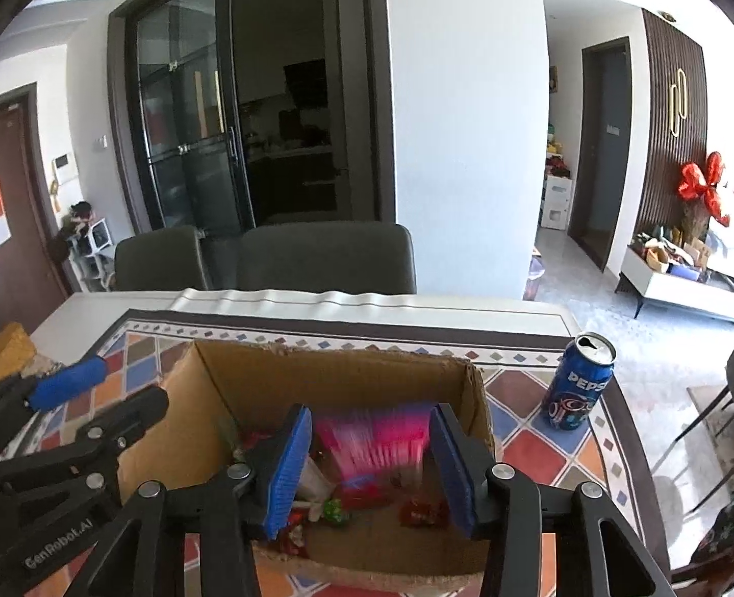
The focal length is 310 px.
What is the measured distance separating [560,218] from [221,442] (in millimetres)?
3586

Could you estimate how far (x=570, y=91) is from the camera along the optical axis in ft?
7.472

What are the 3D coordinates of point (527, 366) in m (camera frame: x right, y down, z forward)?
(0.228, 0.093, 0.398)

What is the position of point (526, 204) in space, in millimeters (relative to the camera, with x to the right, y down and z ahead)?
(644, -395, 1130)

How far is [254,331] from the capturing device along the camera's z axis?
50.2 cm

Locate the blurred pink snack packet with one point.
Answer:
(373, 447)

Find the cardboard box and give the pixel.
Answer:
(335, 378)

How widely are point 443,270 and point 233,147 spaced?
1135 mm

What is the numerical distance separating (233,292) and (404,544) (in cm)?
56.4

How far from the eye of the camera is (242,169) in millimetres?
1342

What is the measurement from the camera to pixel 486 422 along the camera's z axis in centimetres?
16.5

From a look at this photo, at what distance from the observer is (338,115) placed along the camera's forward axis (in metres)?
1.295

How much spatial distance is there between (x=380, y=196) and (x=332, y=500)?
1163 millimetres

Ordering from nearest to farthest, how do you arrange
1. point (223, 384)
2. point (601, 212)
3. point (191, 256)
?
1. point (223, 384)
2. point (191, 256)
3. point (601, 212)

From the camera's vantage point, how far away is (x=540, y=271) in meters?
1.635

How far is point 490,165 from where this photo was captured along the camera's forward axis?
1.077m

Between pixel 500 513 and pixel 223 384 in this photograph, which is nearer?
pixel 500 513

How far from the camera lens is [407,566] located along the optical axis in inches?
7.58

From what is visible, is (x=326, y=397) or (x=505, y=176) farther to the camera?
(x=505, y=176)
